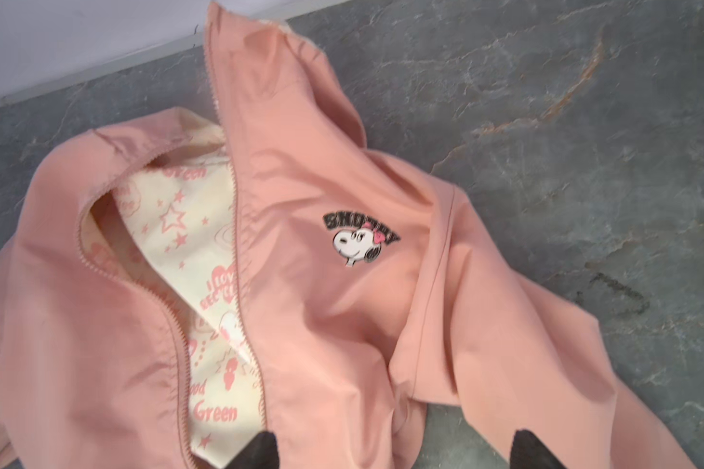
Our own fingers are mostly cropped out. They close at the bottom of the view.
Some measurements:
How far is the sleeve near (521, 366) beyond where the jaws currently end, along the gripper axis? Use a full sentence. Along the gripper's pointing direction, the sleeve near (521, 366) lies ahead of the fingertips by 8.3 cm.
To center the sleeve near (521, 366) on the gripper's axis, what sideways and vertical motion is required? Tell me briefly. Go 7.7 cm right and 4.8 cm down.
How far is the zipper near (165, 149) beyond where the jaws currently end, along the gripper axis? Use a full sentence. Along the gripper's pointing direction, the zipper near (165, 149) lies ahead of the fingertips by 24.7 cm.
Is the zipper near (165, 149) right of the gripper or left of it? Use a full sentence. With the gripper as reference, the zipper near (165, 149) sits to the left.
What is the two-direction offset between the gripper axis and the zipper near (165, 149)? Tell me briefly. You'd move 20.4 cm left and 4.3 cm up.
